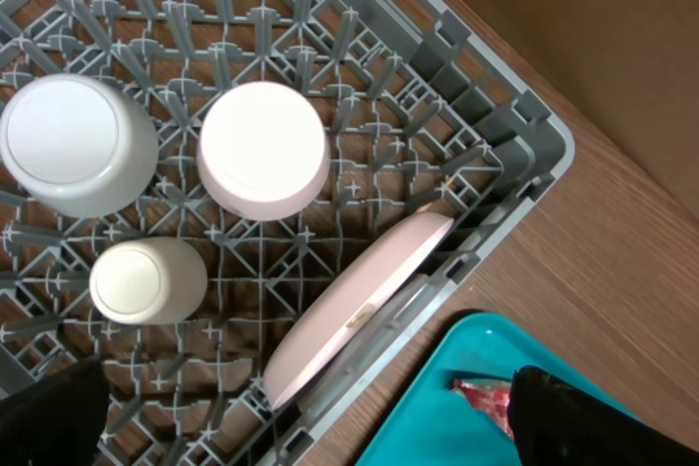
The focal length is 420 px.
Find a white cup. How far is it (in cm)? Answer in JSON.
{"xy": [78, 133], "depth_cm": 31.4}
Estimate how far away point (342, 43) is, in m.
0.40
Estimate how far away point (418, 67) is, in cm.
42.5
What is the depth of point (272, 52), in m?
0.42
